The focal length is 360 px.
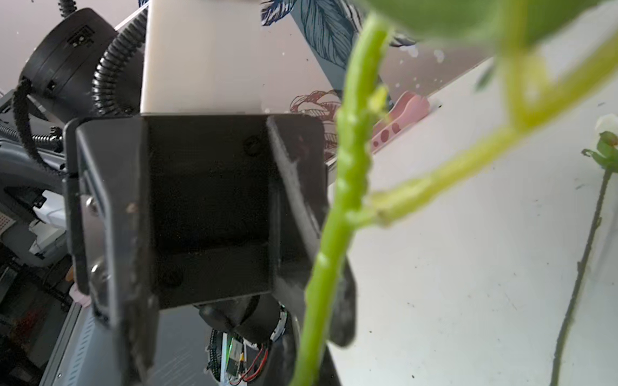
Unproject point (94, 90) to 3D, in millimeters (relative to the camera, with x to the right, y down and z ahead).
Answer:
(-109, -49, 178)

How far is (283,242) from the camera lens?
13.8cm

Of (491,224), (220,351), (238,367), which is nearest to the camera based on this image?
(491,224)

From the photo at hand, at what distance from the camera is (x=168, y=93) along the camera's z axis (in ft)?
0.459

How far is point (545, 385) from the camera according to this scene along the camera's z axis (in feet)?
1.108

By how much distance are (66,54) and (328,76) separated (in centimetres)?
53.6

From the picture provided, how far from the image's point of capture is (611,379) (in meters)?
0.317

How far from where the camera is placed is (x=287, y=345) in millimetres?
94

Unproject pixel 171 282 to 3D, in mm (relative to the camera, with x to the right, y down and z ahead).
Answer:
(-51, 30, 138)

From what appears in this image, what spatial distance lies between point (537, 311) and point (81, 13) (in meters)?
0.435

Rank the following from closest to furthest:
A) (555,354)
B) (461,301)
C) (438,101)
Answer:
(555,354) → (461,301) → (438,101)

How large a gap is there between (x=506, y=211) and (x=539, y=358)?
0.154 m

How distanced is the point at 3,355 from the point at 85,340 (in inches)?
29.30

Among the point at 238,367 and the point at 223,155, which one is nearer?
the point at 223,155

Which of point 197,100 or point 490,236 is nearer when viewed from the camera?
point 197,100

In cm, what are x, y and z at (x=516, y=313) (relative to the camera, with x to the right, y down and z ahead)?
(20.5, 10.9, 38.0)

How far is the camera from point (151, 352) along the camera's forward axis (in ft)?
0.239

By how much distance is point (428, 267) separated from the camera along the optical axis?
1.497ft

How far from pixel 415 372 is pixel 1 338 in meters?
1.435

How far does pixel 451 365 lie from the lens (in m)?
0.384

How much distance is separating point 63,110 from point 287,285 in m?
0.151

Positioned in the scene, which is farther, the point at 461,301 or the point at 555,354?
the point at 461,301

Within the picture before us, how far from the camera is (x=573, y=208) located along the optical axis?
407 millimetres
